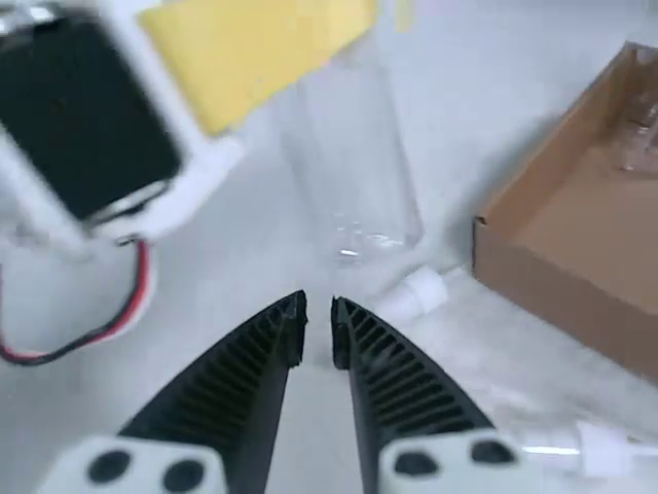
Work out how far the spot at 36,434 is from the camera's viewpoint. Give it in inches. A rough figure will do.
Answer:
10 in
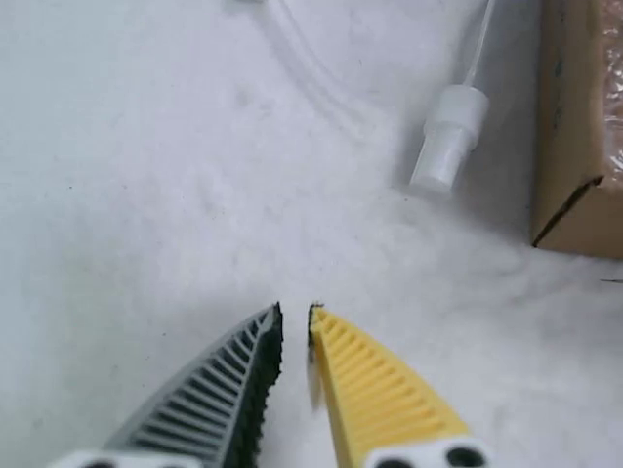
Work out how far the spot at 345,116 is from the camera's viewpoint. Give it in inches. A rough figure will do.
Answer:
8 in
